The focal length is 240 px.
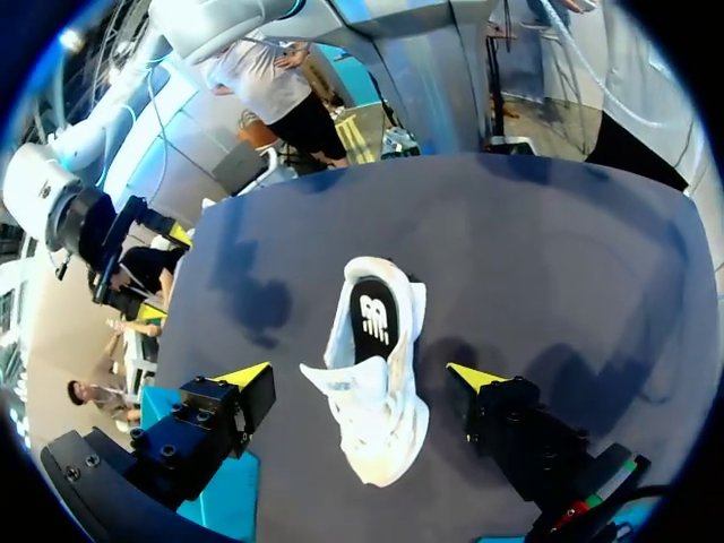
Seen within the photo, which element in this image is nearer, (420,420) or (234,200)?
(420,420)

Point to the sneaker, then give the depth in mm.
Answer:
(375, 385), 179 mm

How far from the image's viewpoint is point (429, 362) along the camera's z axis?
291 millimetres

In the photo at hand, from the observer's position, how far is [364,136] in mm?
1809

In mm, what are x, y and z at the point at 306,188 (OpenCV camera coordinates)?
(-130, -212, 536)

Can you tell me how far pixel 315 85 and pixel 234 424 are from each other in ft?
9.956

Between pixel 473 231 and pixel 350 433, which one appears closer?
pixel 350 433

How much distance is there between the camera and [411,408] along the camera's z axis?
0.229m

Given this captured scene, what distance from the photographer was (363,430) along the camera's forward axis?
201 mm

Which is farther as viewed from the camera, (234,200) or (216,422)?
(234,200)

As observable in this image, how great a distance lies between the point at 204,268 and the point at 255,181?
92.1 cm

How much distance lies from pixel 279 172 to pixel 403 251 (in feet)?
4.399

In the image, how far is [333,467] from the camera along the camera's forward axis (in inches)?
11.03

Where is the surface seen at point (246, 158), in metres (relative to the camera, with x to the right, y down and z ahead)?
(-0.716, -0.739, 1.248)

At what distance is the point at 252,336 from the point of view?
1.441ft

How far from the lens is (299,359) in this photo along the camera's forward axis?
0.375 meters

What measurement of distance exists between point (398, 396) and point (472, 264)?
8.24 inches

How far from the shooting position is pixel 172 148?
123.7cm
